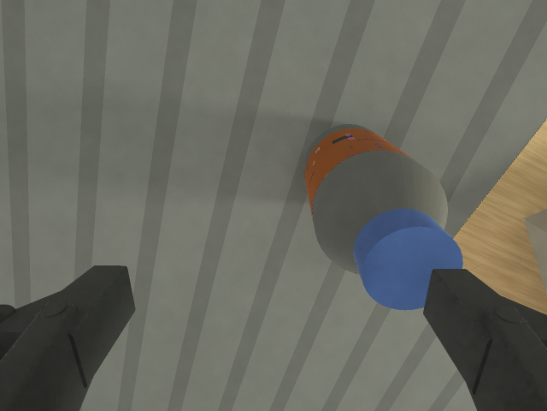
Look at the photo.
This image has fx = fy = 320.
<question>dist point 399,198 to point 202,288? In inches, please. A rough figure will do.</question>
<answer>7 in.</answer>
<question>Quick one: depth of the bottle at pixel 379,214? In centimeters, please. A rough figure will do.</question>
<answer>11 cm.</answer>
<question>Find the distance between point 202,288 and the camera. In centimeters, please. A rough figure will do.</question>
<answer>24 cm.</answer>
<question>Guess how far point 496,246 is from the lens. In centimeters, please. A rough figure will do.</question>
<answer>22 cm.</answer>
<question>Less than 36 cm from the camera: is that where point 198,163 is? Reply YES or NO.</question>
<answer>YES.</answer>
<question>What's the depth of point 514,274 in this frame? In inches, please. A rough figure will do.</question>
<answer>9 in.</answer>
